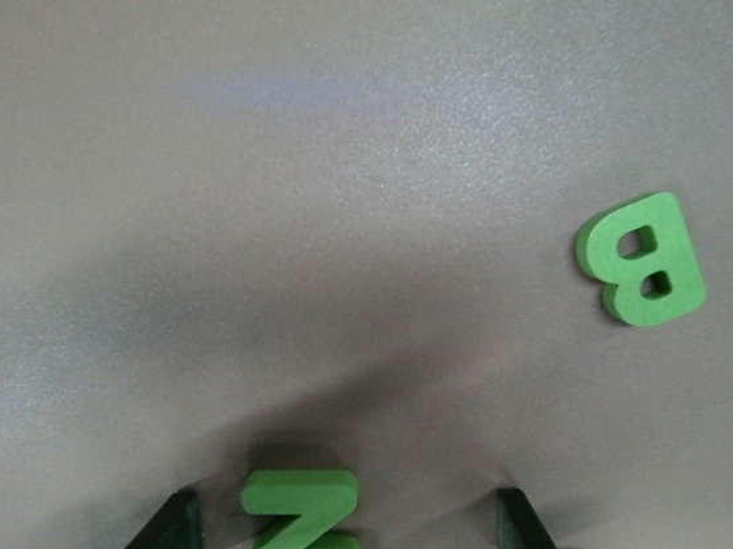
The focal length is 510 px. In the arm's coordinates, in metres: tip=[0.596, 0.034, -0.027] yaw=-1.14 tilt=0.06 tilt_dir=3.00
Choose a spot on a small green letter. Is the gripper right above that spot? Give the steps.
Small green letter: at (654, 287)
Where the gripper would land: (348, 498)
Gap right in the image ≈ 0.082 m
Gap up in the image ≈ 0.070 m
Image right, in the arm's axes = (cos(yaw), sin(yaw)) = (cos(-1.14), sin(-1.14)) = (0.418, -0.909)
Image up, in the arm's axes = (-sin(yaw), cos(yaw)) = (0.909, 0.418)
Move = gap right × image right + gap up × image up = 0.082 × (0.418, -0.909) + 0.070 × (0.909, 0.418) = (0.098, -0.045) m
New position = tip + move = (0.596, 0.034) + (0.098, -0.045) = (0.694, -0.011) m
Distance to move = √(0.098² + (-0.045)²) = 0.108 m
Lined up (within 0.02 m)? 0.108 ≥ 0.02, so no
